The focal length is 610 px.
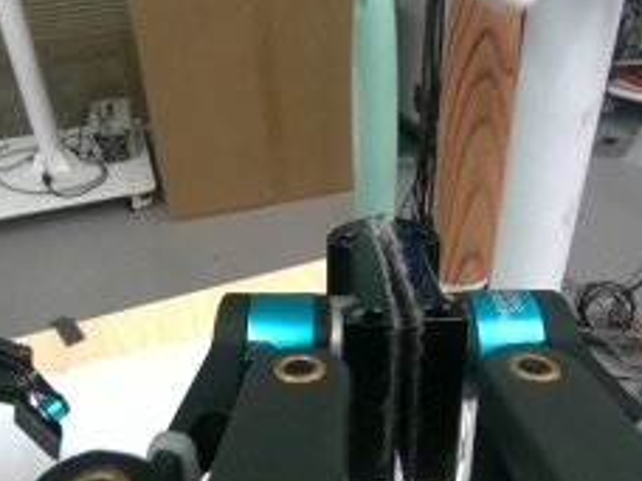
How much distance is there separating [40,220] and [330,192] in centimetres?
99.8

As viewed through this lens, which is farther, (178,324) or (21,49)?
(21,49)

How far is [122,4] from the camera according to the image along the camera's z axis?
89.50 inches

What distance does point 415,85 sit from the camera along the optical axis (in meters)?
2.274

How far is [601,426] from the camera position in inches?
2.39

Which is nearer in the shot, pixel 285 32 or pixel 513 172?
pixel 513 172

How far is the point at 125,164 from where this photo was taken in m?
2.207

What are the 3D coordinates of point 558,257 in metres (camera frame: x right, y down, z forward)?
(0.061, 0.004, 0.156)

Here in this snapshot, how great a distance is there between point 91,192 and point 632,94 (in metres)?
2.152

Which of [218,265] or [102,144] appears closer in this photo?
[218,265]

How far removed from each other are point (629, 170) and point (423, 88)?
82.3cm

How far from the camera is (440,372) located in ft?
0.271

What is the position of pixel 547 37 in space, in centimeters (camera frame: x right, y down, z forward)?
(4.7, -4.2, 12.8)

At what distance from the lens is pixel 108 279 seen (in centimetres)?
178.4

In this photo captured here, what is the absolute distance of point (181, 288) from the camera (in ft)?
5.709

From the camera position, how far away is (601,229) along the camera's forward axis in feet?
6.438

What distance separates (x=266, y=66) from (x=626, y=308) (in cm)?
120.4

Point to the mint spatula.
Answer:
(373, 80)
